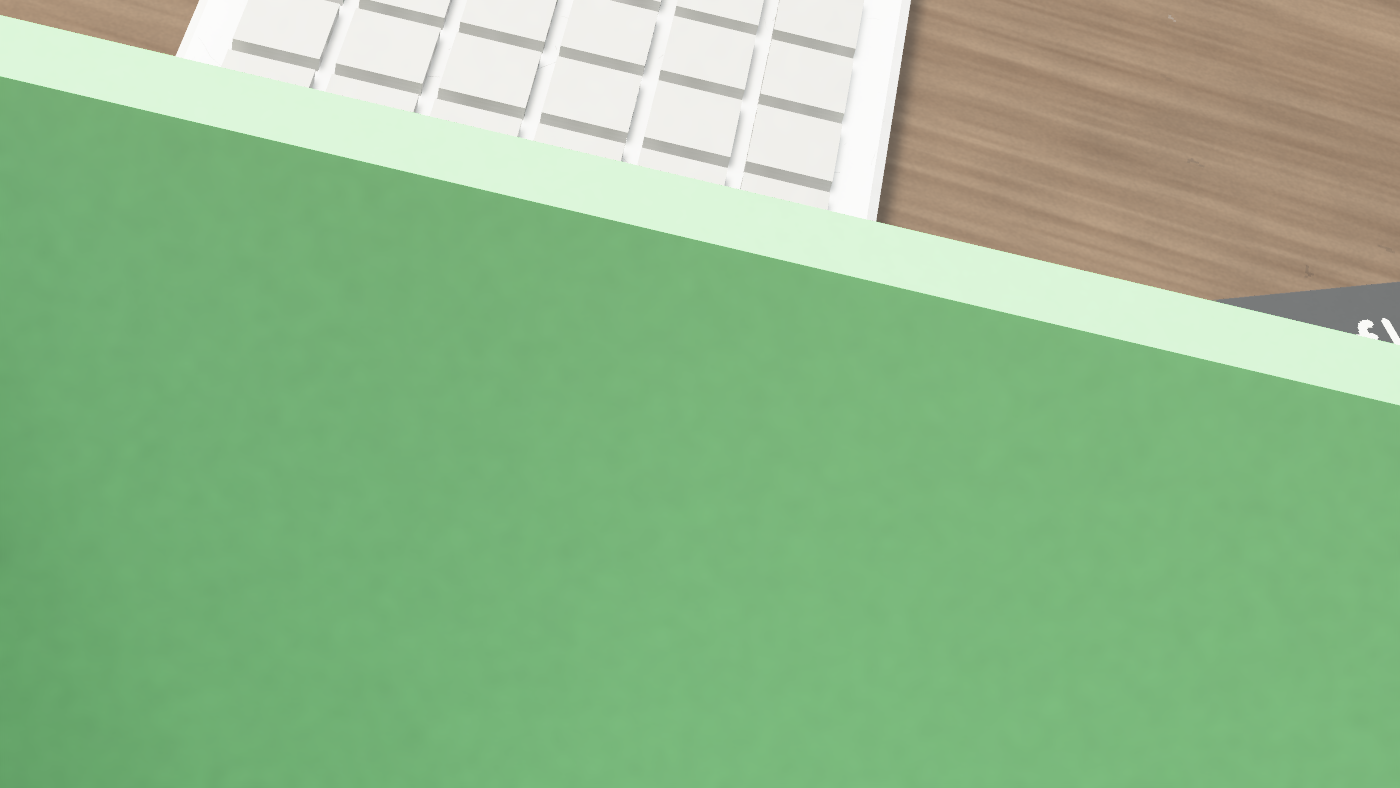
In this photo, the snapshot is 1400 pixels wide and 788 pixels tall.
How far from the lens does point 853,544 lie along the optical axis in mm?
242

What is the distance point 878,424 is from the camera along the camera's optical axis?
23.1 centimetres

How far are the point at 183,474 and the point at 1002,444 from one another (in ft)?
0.229

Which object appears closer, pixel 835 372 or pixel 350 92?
pixel 835 372

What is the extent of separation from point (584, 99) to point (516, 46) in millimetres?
18

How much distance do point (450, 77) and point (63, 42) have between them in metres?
0.309

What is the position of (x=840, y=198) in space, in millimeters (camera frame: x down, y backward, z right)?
(-35, -531, 25)

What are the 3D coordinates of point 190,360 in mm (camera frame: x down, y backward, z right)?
(-3, -237, -41)

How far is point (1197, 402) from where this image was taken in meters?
0.224

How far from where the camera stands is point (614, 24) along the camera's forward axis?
1.795 feet

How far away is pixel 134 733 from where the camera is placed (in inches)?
10.87

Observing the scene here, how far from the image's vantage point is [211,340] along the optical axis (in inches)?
9.26

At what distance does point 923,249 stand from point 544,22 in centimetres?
32.9

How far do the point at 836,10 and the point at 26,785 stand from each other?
1.025 ft

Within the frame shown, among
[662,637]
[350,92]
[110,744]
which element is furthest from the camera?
[350,92]

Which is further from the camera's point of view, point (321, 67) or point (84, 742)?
point (321, 67)

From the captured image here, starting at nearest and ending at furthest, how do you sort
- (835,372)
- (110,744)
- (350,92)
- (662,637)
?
(835,372), (662,637), (110,744), (350,92)

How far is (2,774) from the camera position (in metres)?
0.284

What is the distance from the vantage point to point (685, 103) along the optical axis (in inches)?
21.10

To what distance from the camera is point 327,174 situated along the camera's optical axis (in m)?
0.220

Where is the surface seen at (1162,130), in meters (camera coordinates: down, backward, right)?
(-0.052, -0.582, 0.092)

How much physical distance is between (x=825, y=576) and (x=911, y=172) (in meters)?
0.322
